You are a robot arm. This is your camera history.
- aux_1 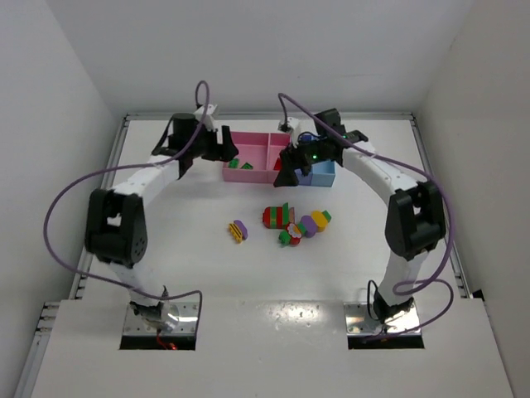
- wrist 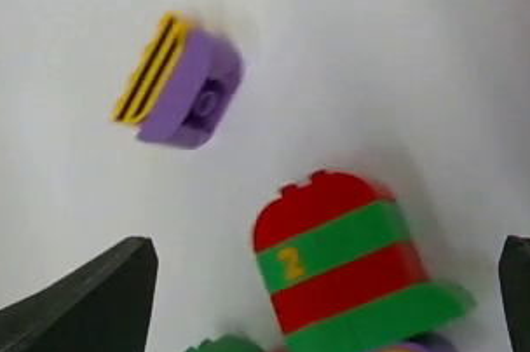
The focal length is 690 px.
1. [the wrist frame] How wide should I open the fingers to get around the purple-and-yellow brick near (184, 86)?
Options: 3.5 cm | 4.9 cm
4.9 cm
